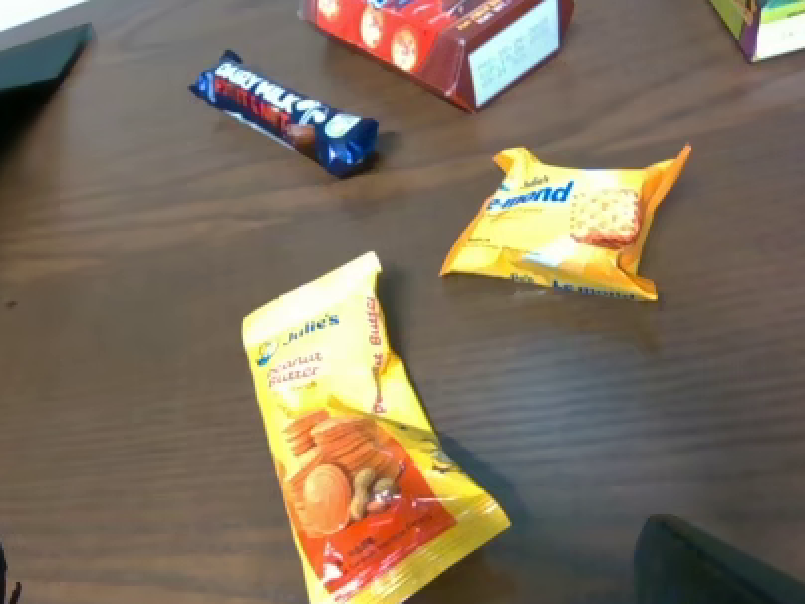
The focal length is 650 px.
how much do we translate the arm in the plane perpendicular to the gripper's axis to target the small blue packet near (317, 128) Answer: Right 0.3 cm, up 3.1 cm.
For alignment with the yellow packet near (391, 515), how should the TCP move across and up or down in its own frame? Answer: Right 2.4 cm, down 5.9 cm.
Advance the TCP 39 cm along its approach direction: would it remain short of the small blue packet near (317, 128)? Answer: No.
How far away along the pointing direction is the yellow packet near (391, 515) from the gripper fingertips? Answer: 8.1 cm.
